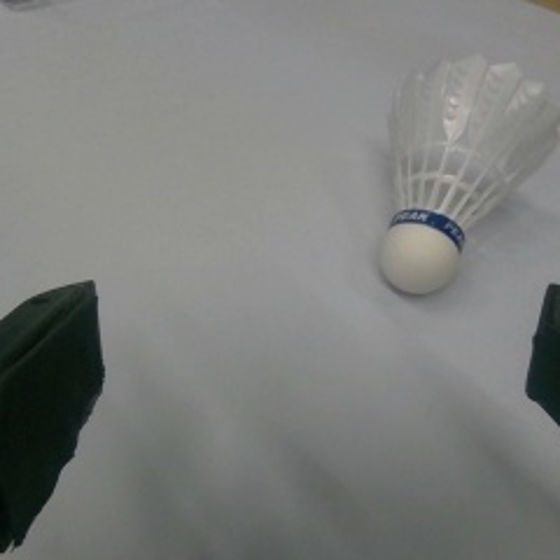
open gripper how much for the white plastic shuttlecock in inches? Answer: about 1.9 in
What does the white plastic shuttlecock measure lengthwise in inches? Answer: about 2.7 in
